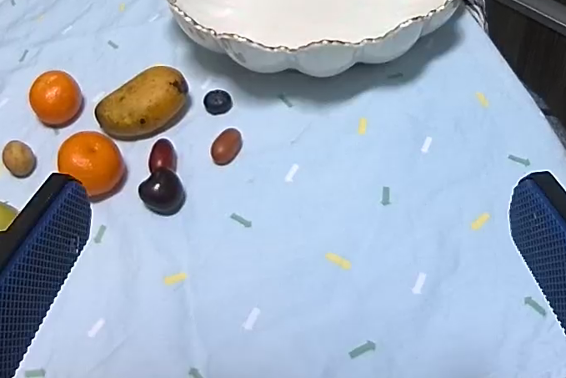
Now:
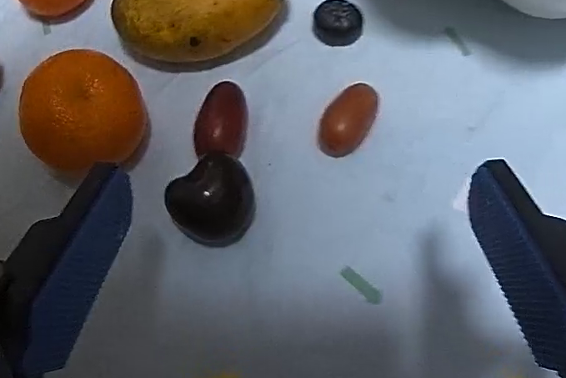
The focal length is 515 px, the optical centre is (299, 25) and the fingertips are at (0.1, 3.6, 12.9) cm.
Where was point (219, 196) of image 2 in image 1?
[163, 188]
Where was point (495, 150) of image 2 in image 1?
[308, 150]
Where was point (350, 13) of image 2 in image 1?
[223, 96]
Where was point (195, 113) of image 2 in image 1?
[148, 156]
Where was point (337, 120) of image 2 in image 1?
[218, 147]
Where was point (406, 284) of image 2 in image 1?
[265, 217]
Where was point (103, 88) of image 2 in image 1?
[101, 147]
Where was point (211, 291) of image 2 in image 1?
[167, 236]
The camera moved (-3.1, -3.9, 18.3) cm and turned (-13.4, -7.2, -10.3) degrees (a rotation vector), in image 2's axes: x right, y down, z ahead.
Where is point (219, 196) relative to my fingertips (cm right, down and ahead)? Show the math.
Same point in image 1: (163, 188)
Lens distortion: large, but it mostly cancels out here
Corrected for the turn = (163, 188) rotated by (13.4, 7.2, 10.3) degrees = (220, 41)
Parallax in y = 41 - 196 = -155 px
Pixels from centre = 41 - 25 = 16 px
Depth = (focal length * move down - pixels from centre * move ahead) / parallax = (515 * (-3.9) - 16 * 18.3) / (-155) = (-2008.5 - 292.8) / (-155) = -2301.3 / (-155) = 14.8 cm
Right of the camera: about -2.4 cm
Down from the camera: about 5.2 cm
From the fingertips = (right, down, depth) - fingertips = (-2.4, 5.2, 14.8) - (0.1, 3.6, 12.9) = (-2.5, 1.6, 1.9) cm
Between the fingers? no
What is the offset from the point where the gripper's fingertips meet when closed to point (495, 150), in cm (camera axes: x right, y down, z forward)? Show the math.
Same point in image 1: (308, 150)
Lens distortion: too large to triangulate
Estimated depth: about 18.1 cm
Right of the camera: about 7.4 cm
Down from the camera: about 4.8 cm
From the fingertips = (right, down, depth) - fingertips = (7.4, 4.8, 18.1) - (0.1, 3.6, 12.9) = (7.3, 1.2, 5.2) cm
Between the fingers? no
